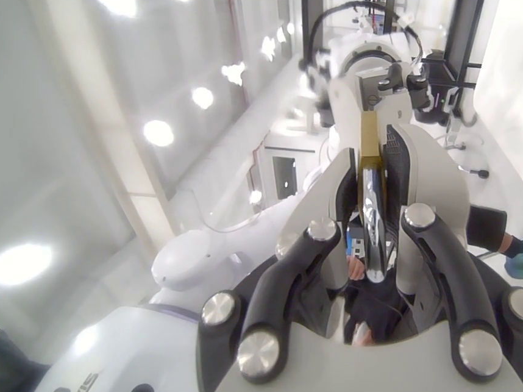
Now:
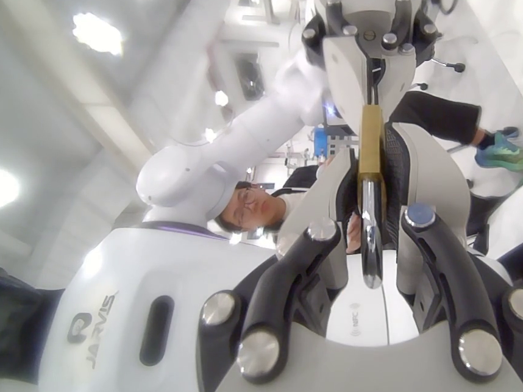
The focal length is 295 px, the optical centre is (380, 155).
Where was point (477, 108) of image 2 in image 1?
[503, 213]
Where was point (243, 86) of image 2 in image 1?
[278, 187]
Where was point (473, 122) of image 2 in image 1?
[499, 227]
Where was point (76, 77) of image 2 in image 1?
[130, 169]
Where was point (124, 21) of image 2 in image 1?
[184, 125]
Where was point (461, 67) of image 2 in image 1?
[485, 173]
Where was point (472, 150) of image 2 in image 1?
[501, 258]
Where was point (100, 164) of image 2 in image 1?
[129, 252]
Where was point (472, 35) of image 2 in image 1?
[490, 142]
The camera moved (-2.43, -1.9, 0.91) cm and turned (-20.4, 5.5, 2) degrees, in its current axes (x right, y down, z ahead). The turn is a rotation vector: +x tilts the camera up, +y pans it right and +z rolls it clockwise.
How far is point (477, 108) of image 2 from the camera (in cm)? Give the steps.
Same point in image 1: (503, 213)
Lens distortion: small
With the camera's turn undone = (503, 213) rotated by (20.4, -5.5, -2) degrees = (470, 103)
Shift in x = 470 − 477 = -7 px, too small to triangulate
Depth by eye ≈ 118.2 cm
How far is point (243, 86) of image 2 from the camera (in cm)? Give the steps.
Same point in image 1: (278, 187)
Lens distortion: small
With the camera's turn undone = (278, 187) rotated by (20.4, -5.5, -2) degrees = (241, 84)
Shift in x = 241 − 243 = -2 px, too small to triangulate
Depth by eye ≈ 472.6 cm
